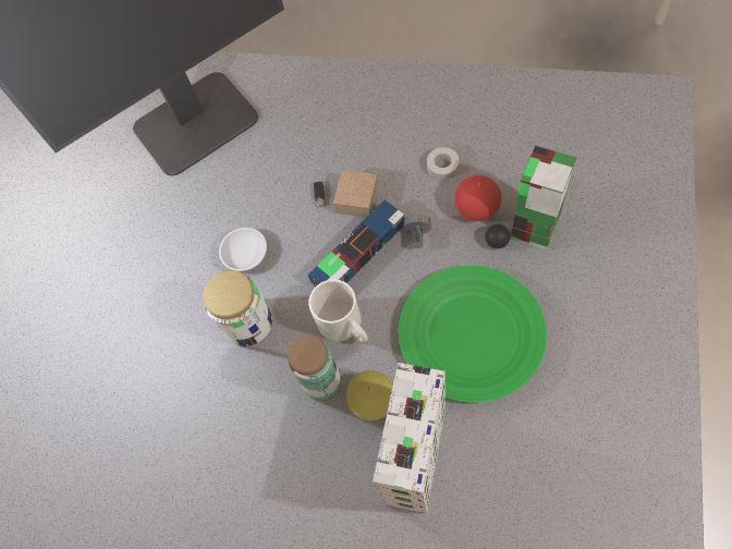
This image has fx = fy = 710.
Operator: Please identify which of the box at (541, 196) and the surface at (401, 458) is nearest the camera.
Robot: surface at (401, 458)
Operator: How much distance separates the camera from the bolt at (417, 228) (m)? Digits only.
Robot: 1.230
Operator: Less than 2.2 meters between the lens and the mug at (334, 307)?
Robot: Yes
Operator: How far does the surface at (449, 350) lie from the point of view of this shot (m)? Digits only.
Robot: 1.160
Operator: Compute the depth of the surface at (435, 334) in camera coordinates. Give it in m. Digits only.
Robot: 1.174
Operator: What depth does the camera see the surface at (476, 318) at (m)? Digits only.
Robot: 1.179
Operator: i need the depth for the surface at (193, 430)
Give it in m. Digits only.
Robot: 1.148
